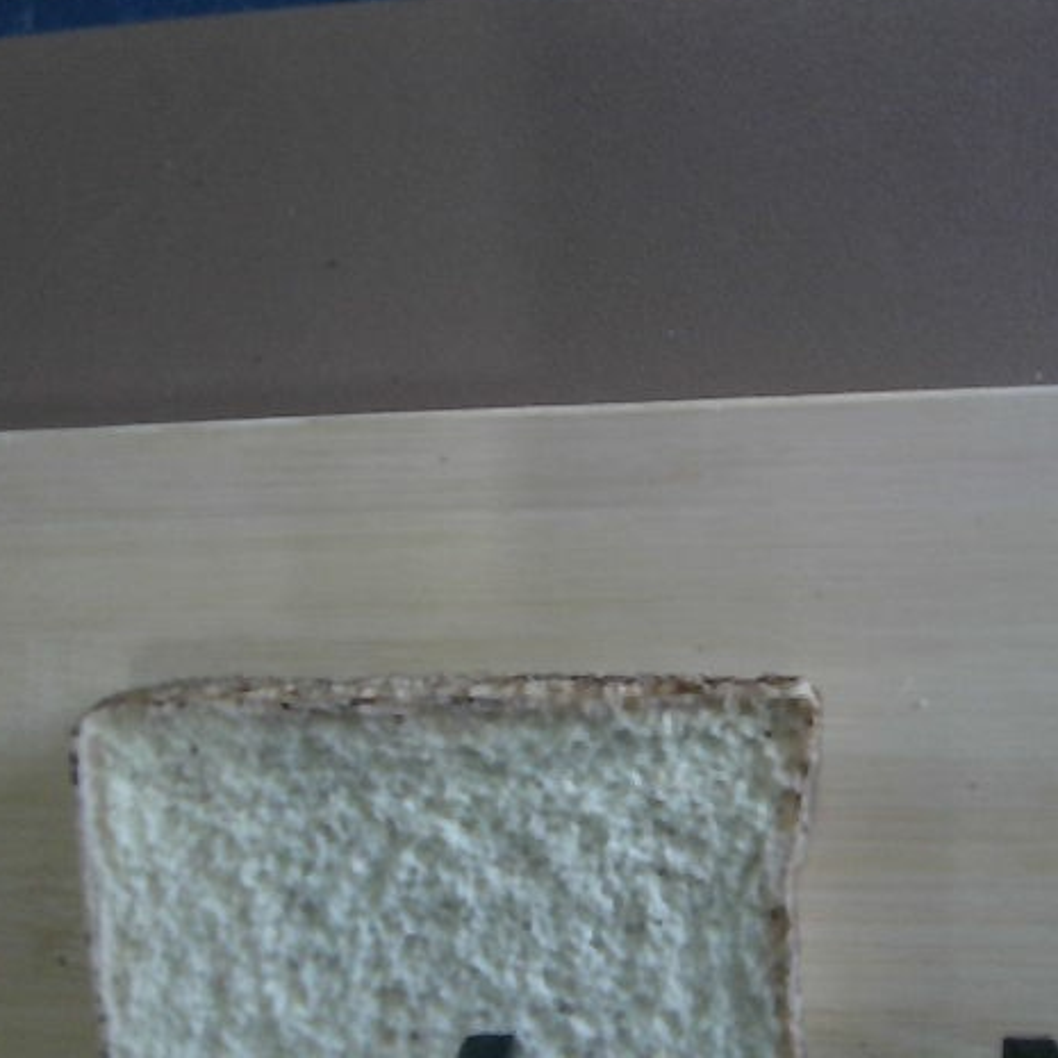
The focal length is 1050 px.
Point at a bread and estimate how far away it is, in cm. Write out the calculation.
Position in the image: (367, 865)
Edge pixels: (85, 866), (795, 866)
Size in the image = 795 - 85 = 710 px
Actual size ≈ 10.9 cm
Depth = focal length · actual size / size in the image = 1050 · 10.9 / 710 = 16.1 cm
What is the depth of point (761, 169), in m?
0.173
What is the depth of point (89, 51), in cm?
18.8
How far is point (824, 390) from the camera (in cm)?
17.2
